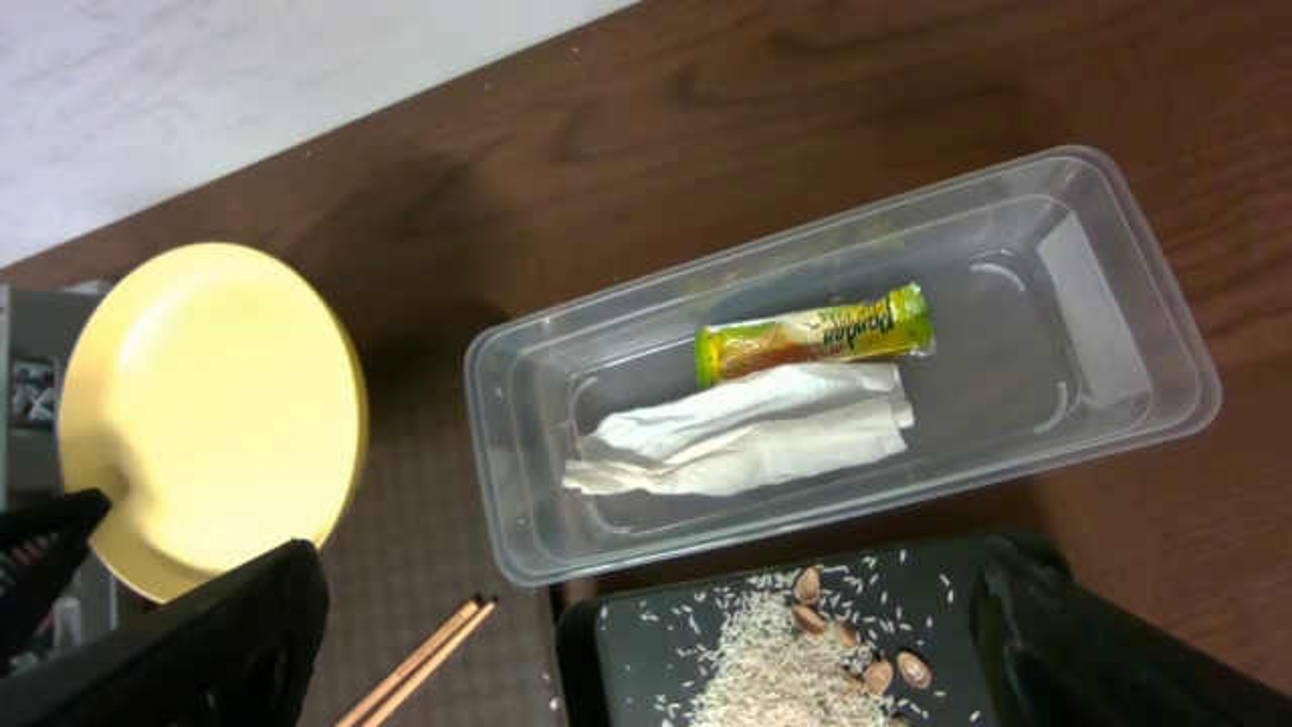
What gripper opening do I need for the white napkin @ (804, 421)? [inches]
2.5 inches, roughly.

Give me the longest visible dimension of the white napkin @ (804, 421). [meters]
It measures roughly 0.194 meters.

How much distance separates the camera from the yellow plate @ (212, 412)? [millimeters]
The depth is 357 millimeters.

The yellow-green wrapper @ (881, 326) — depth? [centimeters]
The camera is 36.4 centimeters from the yellow-green wrapper @ (881, 326).

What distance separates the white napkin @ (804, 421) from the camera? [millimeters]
It's about 358 millimeters away.

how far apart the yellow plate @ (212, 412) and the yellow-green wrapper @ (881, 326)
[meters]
Just about 0.372 meters.

